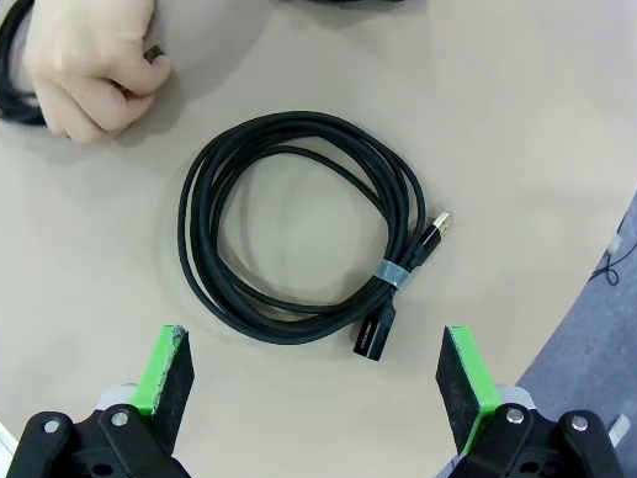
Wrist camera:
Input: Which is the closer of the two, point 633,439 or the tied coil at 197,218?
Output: The tied coil at 197,218.
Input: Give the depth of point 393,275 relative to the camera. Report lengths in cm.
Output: That's 23.6 centimetres.
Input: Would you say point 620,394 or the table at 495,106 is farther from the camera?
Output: Looks like point 620,394.
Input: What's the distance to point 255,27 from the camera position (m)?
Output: It's roughly 0.269 metres from the lens.
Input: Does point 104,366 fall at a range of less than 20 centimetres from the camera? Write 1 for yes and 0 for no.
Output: 0
